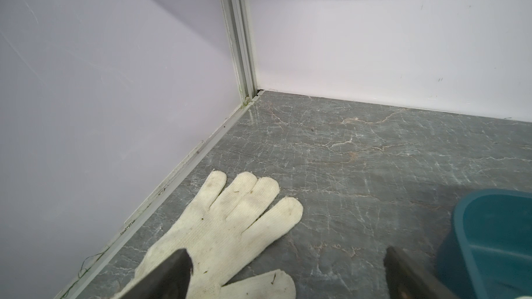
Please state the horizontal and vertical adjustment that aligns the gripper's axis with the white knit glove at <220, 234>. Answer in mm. left: 66; down: 84
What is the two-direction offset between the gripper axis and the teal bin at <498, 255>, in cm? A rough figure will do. right: 19; down: 7
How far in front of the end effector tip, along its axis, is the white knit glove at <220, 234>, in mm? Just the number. 89
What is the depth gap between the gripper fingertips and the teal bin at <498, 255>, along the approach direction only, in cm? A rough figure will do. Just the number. 5
